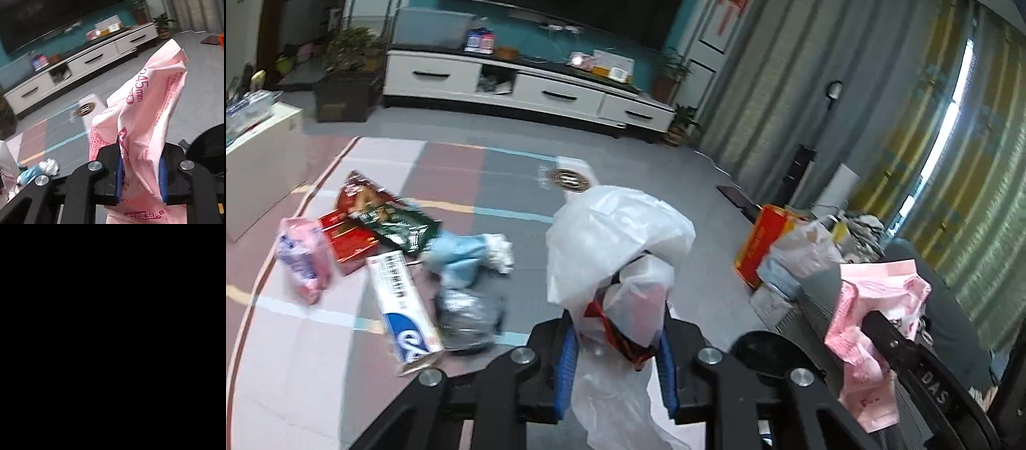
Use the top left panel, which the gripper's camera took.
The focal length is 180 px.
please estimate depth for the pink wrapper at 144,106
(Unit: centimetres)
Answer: The pink wrapper at 144,106 sits about 9.6 cm away.
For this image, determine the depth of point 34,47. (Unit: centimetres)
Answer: Maybe 196.5 cm.
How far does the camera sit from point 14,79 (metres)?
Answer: The depth is 1.856 m.
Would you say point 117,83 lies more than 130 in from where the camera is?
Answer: no
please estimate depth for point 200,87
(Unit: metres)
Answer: Depth: 1.164 m.
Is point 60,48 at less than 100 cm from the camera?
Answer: no
